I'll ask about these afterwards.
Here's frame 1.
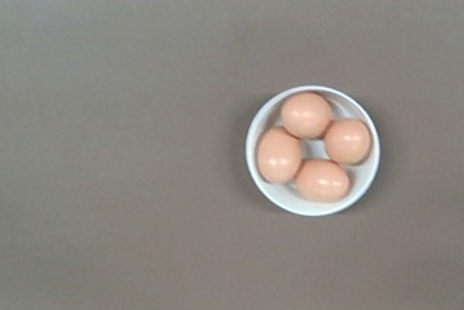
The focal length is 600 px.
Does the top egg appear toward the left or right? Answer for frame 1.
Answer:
right
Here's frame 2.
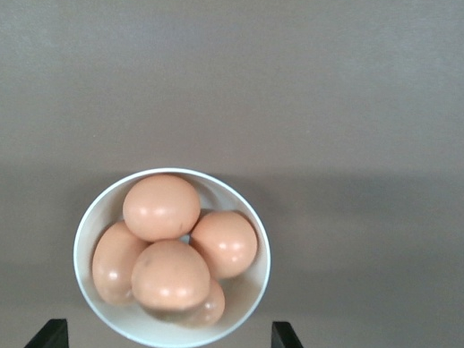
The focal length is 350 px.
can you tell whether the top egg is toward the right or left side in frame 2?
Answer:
left
